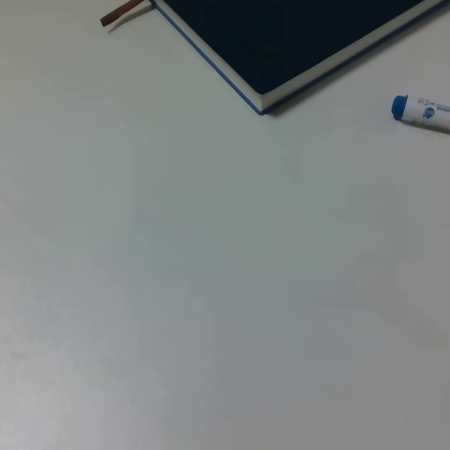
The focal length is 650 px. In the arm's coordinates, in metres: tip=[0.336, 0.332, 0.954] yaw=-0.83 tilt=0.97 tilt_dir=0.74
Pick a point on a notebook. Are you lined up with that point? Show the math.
Notebook: pixel (277, 9)
Where the gripper would land if lowered straight down: below the picture
Error right in the picture ~ 0.039 m
Error up in the picture ~ 0.329 m
Picture right, in the arm's axes = (cos(yaw), sin(yaw)) = (cos(-0.83), sin(-0.83)) = (0.675, -0.738)
Picture up, in the arm's axes = (-sin(yaw), cos(yaw)) = (0.738, 0.675)
Move = error right * picture right + error up * picture up = 0.039 * (0.675, -0.738) + 0.329 * (0.738, 0.675) = (0.269, 0.193) m
Goal = tip + move = (0.336, 0.332) + (0.269, 0.193) = (0.605, 0.525) m
Distance to move = sqrt(0.269**2 + 0.193**2) = 0.331 m
Lined up (within 0.02 m)? 0.331 >= 0.02, so no
